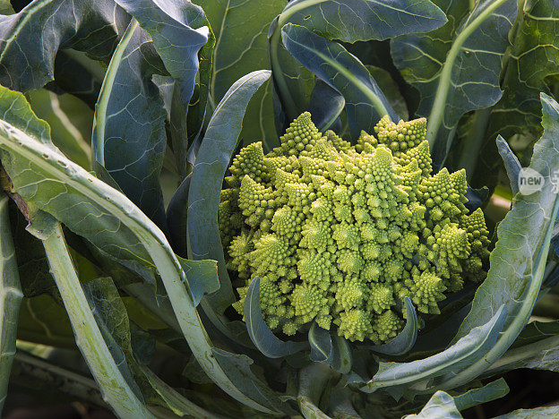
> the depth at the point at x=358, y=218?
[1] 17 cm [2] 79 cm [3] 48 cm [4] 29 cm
3
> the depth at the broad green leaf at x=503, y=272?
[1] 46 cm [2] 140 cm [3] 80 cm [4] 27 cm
1
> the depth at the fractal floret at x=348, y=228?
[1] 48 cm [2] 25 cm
1
